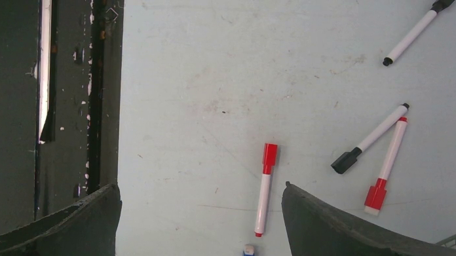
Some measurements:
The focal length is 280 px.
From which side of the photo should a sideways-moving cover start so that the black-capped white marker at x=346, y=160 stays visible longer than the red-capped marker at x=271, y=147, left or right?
left
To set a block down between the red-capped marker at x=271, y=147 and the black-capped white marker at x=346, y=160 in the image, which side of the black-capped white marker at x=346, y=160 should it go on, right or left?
left
